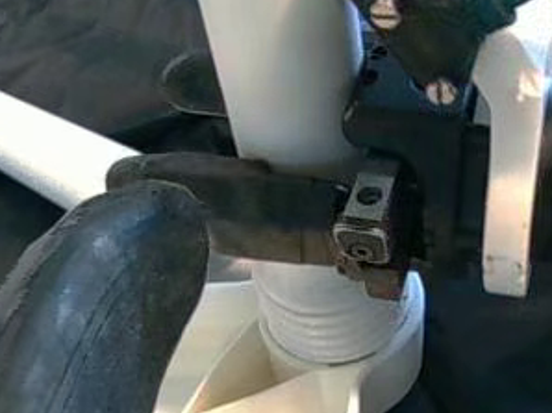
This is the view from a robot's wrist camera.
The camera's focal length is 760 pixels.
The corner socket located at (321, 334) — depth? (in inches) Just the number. 9.4
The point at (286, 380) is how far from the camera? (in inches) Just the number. 10.0
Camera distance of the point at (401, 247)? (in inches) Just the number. 7.3
